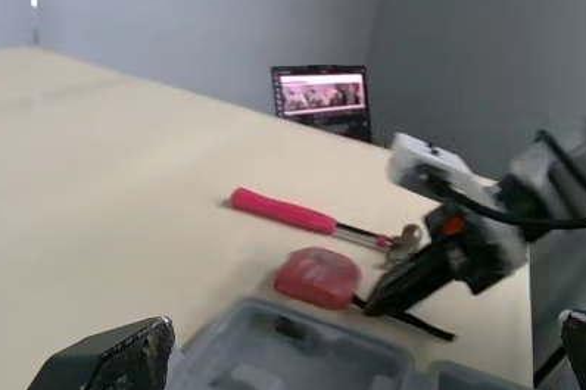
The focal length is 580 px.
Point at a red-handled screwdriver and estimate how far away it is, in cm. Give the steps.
Pixel: (249, 202)
Edge pixels: (232, 196), (389, 245)
Span in the image = √((389 − 232)² + (245 − 196)²) = 164 px
Real span ≈ 14.8 cm
Depth = focal length × real span ÷ span in the image = 580 × 14.8 ÷ 164 = 52.3 cm
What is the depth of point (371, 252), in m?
0.50
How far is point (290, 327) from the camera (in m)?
0.35
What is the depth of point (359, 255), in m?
0.49
